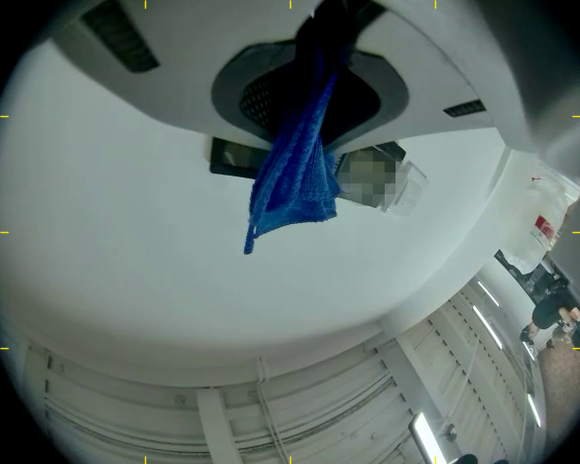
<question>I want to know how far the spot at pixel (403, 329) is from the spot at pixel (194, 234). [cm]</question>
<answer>172.1 centimetres</answer>
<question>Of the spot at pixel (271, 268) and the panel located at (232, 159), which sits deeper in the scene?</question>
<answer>The spot at pixel (271, 268)</answer>
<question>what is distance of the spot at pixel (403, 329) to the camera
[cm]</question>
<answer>104.2 centimetres</answer>
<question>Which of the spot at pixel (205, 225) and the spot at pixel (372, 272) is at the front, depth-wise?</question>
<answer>The spot at pixel (205, 225)</answer>
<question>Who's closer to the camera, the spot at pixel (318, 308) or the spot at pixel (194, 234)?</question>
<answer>The spot at pixel (194, 234)</answer>
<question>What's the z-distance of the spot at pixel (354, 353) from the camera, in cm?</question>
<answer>126.8 centimetres</answer>
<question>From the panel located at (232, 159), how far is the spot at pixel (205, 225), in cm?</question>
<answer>7.3 centimetres</answer>
